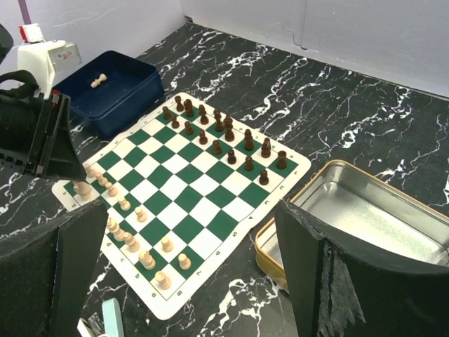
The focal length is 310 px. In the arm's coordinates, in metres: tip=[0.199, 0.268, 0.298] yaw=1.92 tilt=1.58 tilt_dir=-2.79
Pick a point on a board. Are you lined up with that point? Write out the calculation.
Board: at (203, 198)
Going straight down, the gripper lands: below the image
Gap right in the image ~ -0.041 m
Gap up in the image ~ 0.201 m
Image right, in the arm's axes = (cos(yaw), sin(yaw)) = (cos(1.92), sin(1.92)) = (-0.342, 0.940)
Image up, in the arm's axes = (-sin(yaw), cos(yaw)) = (-0.940, -0.342)
Move = gap right * image right + gap up * image up = -0.041 * (-0.342, 0.940) + 0.201 * (-0.940, -0.342) = (-0.175, -0.107) m
Goal = tip + move = (0.199, 0.268) + (-0.175, -0.107) = (0.024, 0.161) m
Distance to move = sqrt((-0.175)**2 + (-0.107)**2) = 0.205 m
Lined up (within 0.02 m)? 0.205 >= 0.02, so no
